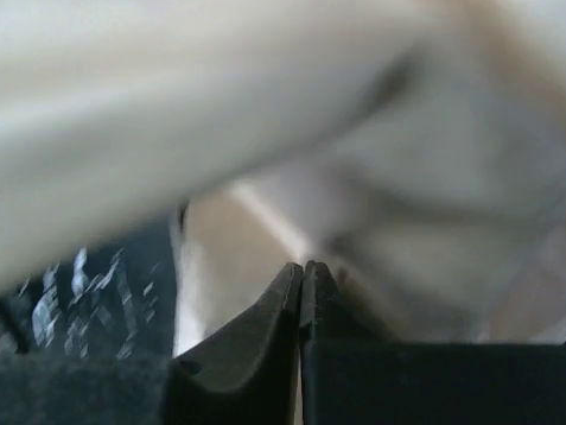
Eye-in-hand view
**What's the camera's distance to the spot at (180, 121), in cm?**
It's 8.1 cm away.

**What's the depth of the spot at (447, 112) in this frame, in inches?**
Depth: 4.0 in.

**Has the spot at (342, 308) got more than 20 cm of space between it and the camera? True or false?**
False.

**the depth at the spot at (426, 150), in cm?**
Looks like 10.9 cm.

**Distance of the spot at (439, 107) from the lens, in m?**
Looks like 0.102 m.

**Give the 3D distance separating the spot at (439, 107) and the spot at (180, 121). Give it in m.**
Roughly 0.053 m.

